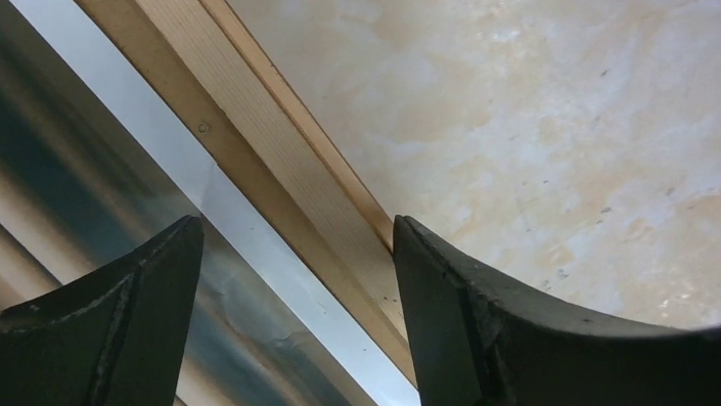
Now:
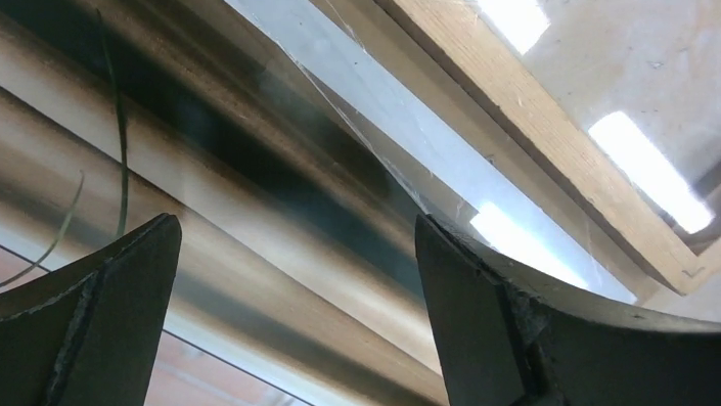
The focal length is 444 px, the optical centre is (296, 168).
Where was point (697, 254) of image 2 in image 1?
out of view
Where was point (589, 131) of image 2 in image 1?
out of view
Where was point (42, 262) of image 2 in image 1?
out of view
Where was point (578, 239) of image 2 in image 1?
out of view
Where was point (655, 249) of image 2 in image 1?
out of view
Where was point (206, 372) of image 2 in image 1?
out of view
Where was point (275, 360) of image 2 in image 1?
out of view
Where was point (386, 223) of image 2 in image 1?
out of view
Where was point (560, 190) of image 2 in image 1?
out of view
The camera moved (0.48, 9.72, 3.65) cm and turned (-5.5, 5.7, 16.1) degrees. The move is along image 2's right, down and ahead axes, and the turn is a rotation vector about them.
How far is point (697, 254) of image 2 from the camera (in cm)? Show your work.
In image 1: out of view, so can't triangulate
Estimated depth ≈ 18.0 cm
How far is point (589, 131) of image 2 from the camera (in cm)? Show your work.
In image 1: out of view, so can't triangulate
Estimated depth ≈ 17.6 cm
